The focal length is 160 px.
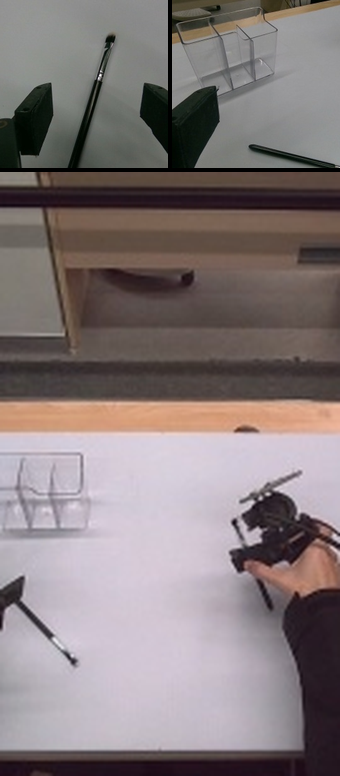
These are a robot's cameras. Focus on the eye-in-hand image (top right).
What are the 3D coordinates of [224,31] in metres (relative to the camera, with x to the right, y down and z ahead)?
(-0.049, -0.082, 0.248)

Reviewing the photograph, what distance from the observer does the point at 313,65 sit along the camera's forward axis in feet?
0.977

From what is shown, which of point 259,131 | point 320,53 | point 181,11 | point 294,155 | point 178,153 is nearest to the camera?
point 178,153

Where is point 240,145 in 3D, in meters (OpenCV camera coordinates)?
(-0.018, 0.077, 0.196)

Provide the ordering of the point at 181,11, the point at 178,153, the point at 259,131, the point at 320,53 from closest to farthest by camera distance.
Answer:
the point at 178,153
the point at 259,131
the point at 320,53
the point at 181,11

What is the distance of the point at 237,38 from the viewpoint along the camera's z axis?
0.657ft

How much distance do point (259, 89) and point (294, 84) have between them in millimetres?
60

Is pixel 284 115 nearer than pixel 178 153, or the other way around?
pixel 178 153

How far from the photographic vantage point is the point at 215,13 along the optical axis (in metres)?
1.956

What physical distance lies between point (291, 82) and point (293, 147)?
0.377ft

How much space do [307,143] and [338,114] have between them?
0.070m

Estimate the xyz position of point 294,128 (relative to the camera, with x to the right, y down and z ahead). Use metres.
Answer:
(0.053, 0.061, 0.207)

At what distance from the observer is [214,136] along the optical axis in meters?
0.206

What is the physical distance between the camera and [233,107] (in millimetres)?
237

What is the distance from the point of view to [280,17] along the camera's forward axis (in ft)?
1.640

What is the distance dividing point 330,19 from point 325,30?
0.077 metres

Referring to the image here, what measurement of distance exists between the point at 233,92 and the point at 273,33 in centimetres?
11.3

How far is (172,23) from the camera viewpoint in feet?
5.790

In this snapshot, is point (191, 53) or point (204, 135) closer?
point (204, 135)

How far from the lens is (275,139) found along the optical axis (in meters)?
0.198

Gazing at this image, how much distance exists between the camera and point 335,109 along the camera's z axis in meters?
0.225

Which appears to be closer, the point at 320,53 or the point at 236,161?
the point at 236,161

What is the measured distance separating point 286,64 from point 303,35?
128 mm
